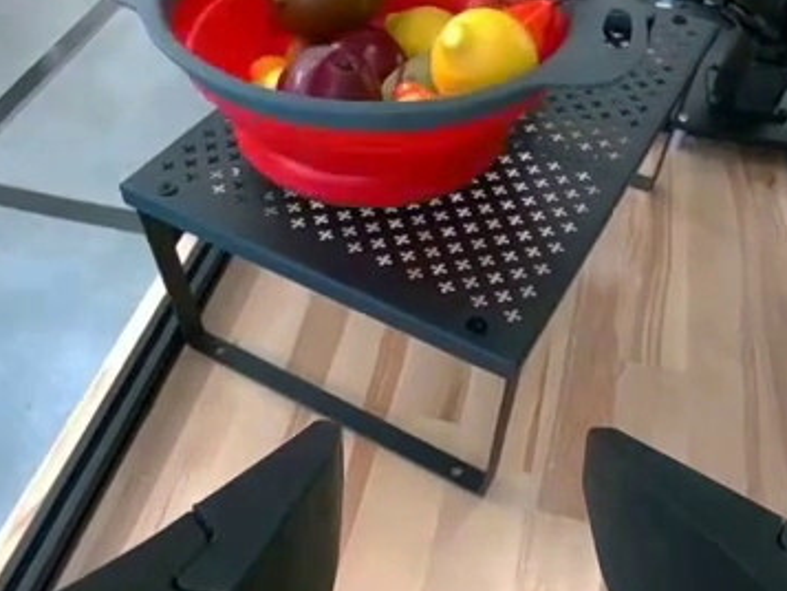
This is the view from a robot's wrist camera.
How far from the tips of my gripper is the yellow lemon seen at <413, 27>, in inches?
12.5 inches
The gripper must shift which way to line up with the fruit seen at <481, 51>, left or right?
right
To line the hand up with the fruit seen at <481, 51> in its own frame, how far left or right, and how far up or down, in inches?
0.8 inches to the right / 2.7 inches up
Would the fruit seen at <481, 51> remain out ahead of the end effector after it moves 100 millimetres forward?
yes
